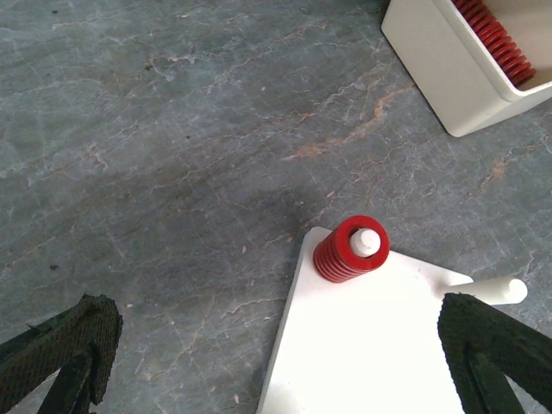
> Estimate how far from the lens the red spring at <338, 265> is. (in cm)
I'd estimate 18 cm.
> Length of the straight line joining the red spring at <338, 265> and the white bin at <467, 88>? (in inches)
Best guess: 7 in.
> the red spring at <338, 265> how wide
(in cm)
The red spring at <338, 265>: about 3 cm.
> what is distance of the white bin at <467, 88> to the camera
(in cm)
Its depth is about 26 cm.
